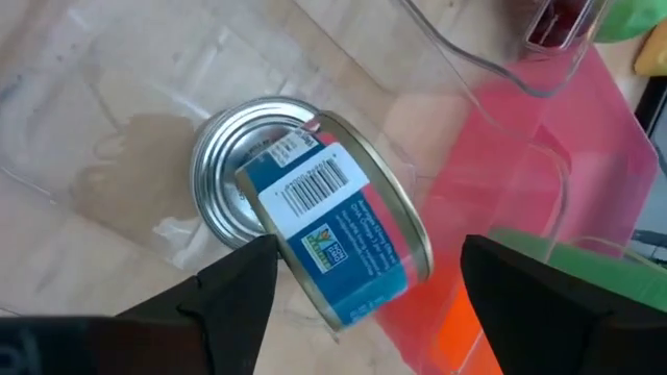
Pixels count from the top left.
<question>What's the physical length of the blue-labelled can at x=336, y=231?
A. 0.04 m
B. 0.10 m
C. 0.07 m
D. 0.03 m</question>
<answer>C</answer>
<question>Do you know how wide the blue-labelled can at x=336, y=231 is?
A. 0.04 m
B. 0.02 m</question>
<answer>A</answer>
